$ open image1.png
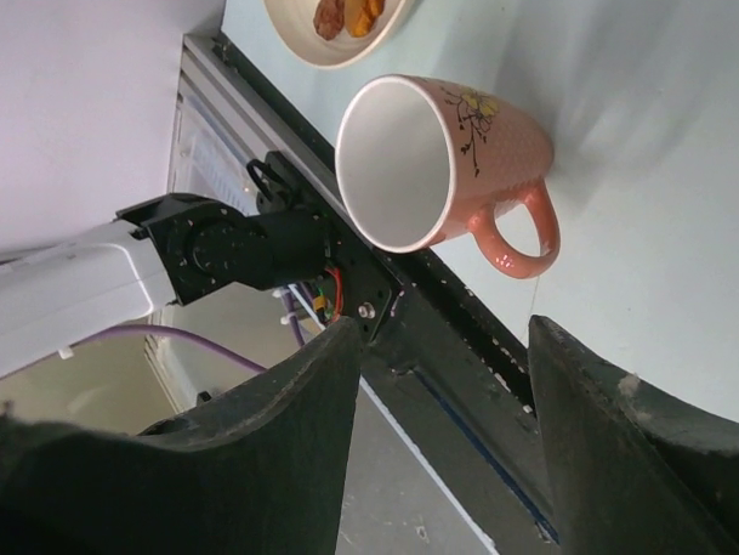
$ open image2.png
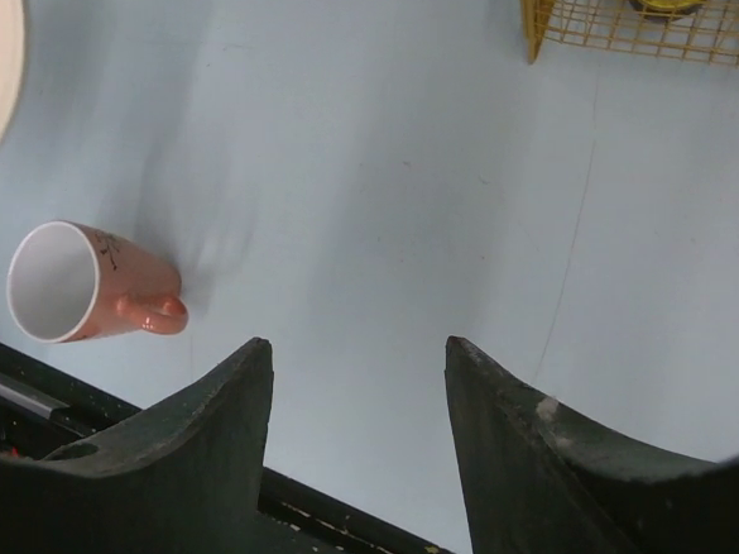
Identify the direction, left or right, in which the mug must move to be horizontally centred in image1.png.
left

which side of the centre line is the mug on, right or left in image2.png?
left

